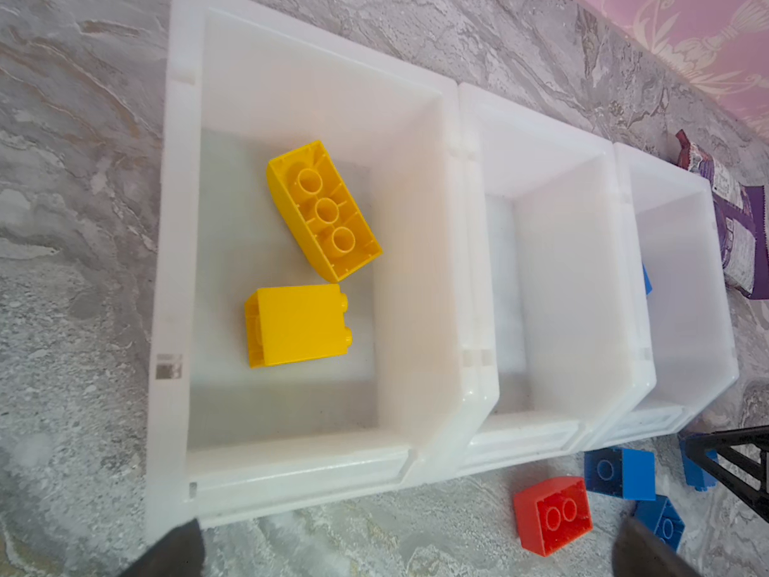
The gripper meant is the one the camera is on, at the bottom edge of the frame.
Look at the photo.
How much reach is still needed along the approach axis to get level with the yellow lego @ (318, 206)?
About 15.5 cm, forward only.
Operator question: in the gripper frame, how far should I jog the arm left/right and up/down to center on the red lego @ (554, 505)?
The sideways and vertical offset from the gripper's axis to the red lego @ (554, 505) is 9.7 cm to the right and 14.7 cm down.
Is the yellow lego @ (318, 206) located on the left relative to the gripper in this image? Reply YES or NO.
YES
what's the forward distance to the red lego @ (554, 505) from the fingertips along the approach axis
Close to 12.9 cm.
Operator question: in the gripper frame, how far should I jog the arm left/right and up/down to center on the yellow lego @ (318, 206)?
You'd move 4.3 cm to the left and 3.0 cm up.
